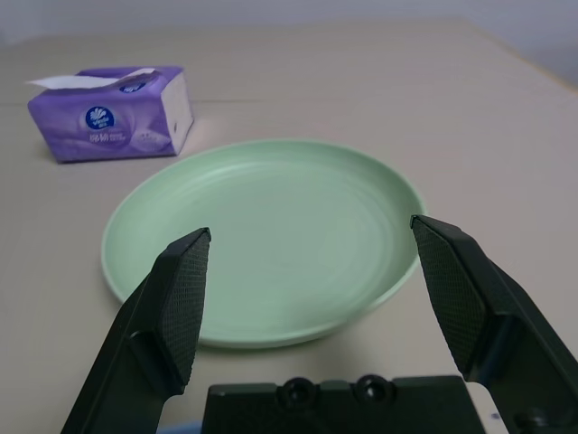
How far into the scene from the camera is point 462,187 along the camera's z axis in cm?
28.3

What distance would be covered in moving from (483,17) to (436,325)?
894mm

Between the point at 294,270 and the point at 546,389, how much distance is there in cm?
14.7

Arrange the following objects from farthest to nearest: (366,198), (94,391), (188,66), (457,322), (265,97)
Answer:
(188,66), (265,97), (366,198), (457,322), (94,391)

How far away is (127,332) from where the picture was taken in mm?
78

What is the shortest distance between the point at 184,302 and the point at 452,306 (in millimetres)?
73

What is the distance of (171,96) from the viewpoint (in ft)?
1.100

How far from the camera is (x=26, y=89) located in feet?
1.606

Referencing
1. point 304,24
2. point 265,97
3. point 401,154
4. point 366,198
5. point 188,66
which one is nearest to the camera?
point 366,198

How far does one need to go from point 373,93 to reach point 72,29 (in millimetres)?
792

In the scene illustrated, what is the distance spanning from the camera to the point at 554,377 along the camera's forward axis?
0.066 metres

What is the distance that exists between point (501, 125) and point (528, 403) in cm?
38.3

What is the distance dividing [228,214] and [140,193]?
0.213ft

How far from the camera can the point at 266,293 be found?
7.76 inches

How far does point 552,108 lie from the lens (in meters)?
0.417

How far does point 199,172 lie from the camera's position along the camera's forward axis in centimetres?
29.1

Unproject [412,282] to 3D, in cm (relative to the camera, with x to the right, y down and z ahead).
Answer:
(7.3, 3.8, 20.3)

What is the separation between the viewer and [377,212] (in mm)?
245

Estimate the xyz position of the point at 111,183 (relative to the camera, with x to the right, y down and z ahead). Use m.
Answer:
(-0.142, -0.027, 0.290)

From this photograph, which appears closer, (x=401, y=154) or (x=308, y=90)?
(x=401, y=154)

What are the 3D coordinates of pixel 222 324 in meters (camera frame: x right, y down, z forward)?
(-0.032, 0.056, 0.185)

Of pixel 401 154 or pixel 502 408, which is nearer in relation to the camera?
pixel 502 408
